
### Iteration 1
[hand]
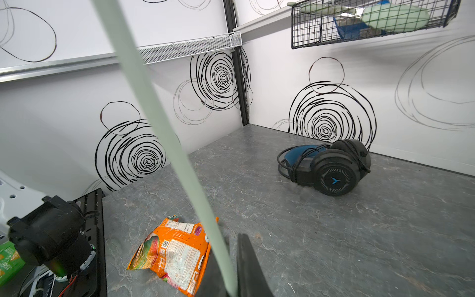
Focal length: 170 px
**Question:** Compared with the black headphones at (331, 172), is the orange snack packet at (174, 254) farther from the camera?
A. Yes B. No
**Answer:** B

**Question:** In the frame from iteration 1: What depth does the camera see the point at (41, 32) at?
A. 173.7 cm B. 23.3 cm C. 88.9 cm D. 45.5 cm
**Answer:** D


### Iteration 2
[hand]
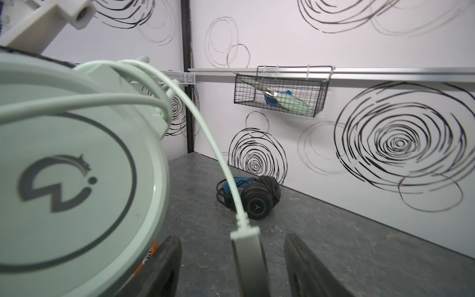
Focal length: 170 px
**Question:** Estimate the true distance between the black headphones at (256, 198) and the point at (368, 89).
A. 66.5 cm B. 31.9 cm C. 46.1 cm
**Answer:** C

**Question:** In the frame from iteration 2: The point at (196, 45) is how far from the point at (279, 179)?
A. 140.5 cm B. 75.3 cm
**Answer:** B

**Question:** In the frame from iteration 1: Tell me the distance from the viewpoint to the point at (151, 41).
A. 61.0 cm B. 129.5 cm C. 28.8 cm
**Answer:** A

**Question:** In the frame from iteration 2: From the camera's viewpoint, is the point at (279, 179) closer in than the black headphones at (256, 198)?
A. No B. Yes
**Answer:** A

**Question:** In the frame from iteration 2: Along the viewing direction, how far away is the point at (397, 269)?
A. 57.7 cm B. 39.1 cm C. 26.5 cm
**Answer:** B

